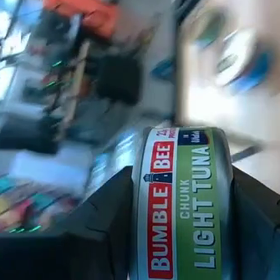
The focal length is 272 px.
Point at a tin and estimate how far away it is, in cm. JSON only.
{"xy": [181, 203], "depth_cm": 7.9}
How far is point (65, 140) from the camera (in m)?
4.078
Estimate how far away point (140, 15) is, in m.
4.616
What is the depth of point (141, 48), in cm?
426.6
